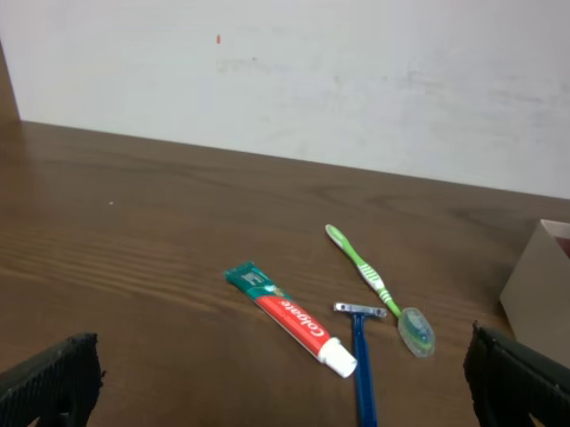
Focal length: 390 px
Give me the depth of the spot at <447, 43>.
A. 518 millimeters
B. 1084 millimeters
A
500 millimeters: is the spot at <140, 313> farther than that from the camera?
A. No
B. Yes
A
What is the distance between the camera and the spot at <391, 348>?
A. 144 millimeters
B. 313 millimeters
B
